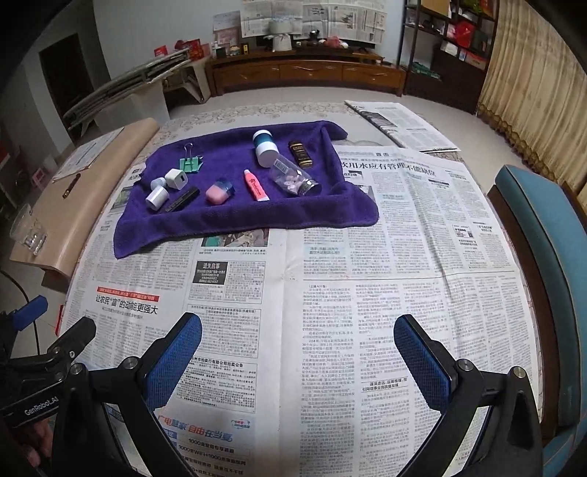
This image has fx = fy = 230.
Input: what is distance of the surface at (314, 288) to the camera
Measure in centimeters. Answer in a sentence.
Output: That's 24.4 cm.
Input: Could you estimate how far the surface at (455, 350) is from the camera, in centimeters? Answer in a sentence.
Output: The depth is 19.3 cm.
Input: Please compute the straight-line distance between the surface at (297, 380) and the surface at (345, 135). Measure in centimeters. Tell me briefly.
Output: 41.8 cm or so.
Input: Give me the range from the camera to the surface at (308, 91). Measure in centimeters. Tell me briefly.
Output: Around 160.9 cm.
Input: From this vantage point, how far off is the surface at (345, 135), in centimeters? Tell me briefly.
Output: Around 39.9 cm.
